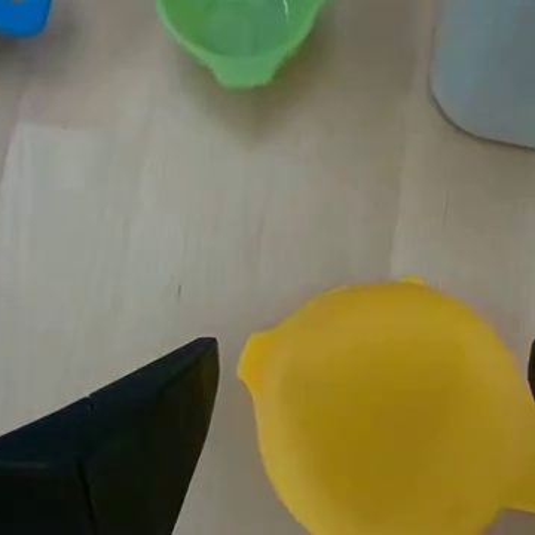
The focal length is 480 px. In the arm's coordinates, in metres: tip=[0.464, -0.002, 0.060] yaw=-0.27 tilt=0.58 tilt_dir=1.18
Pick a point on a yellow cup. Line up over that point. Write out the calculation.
Yellow cup: at (390, 401)
Going straight down, the gripper lands at: (361, 359)
Gap right in the picture ~ 0.007 m
Gap up in the picture ~ -0.011 m
Picture right, in the arm's axes = (cos(yaw), sin(yaw)) = (cos(-0.27), sin(-0.27)) = (0.964, -0.267)
Picture up, in the arm's axes = (-sin(yaw), cos(yaw)) = (0.267, 0.964)
Move = gap right * picture right + gap up * picture up = 0.007 * (0.964, -0.267) + (-0.011) * (0.267, 0.964) = (0.004, -0.012) m
Goal = tip + move = (0.464, -0.002) + (0.004, -0.012) = (0.468, -0.014) m
Length of the move = sqrt(0.004**2 + (-0.012)**2) = 0.013 m
Lined up to begin with (within 0.02 m)? 0.013 < 0.02, so yes
